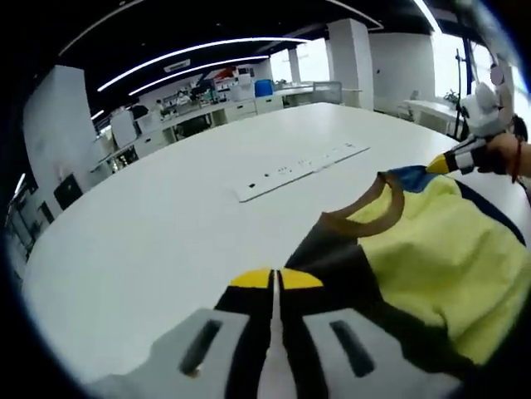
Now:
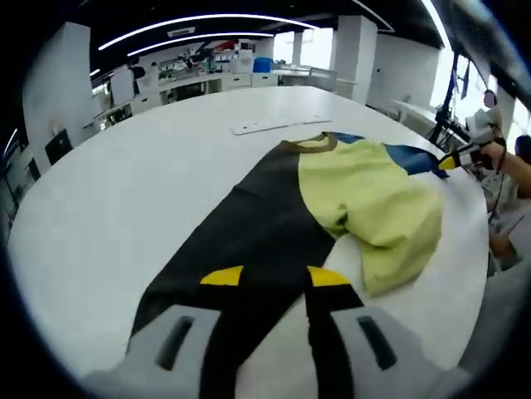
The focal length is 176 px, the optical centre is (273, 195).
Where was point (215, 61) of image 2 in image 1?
[217, 91]
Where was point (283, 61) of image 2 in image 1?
[283, 81]
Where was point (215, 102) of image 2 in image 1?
[214, 142]
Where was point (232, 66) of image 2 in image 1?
[234, 93]
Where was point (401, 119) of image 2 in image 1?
[416, 118]
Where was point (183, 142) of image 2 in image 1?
[169, 220]
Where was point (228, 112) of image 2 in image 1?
[229, 157]
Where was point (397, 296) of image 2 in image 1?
out of view
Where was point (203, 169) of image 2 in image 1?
[194, 288]
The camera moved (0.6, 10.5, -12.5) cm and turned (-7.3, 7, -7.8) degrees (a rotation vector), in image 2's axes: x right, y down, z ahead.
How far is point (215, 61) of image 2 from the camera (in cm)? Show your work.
Match in image 1: (217, 91)
Lens distortion: too large to triangulate
Depth: about 433.4 cm
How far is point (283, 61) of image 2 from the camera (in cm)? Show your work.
Match in image 1: (283, 81)
Lens distortion: too large to triangulate
Depth: about 440.4 cm
